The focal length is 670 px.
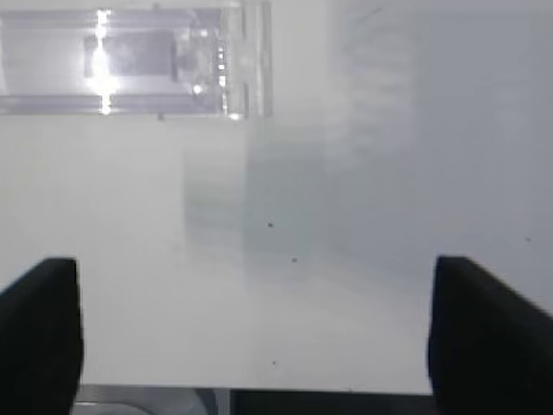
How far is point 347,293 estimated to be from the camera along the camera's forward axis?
0.240m

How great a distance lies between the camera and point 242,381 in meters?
0.247

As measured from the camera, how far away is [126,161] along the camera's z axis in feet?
0.752

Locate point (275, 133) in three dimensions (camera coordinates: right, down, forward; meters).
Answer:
(0.000, -0.025, 0.228)

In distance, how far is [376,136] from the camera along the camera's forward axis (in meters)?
0.228

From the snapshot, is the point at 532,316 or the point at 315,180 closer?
the point at 532,316

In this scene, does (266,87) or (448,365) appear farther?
(266,87)

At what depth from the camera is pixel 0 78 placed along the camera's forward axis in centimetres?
22.4

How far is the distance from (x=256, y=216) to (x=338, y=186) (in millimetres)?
30

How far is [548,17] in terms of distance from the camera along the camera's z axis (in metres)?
0.220

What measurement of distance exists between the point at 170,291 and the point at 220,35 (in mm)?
91

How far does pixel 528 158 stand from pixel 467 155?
0.066 ft

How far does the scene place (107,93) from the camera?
0.225m

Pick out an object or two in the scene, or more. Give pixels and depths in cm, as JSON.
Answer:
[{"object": "white counter", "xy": [433, 129], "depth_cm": 22.7}]

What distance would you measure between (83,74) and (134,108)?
0.021m

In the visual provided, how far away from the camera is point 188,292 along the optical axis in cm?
23.9

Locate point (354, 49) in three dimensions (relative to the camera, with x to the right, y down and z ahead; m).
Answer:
(0.026, -0.053, 0.222)

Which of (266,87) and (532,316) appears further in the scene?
(266,87)
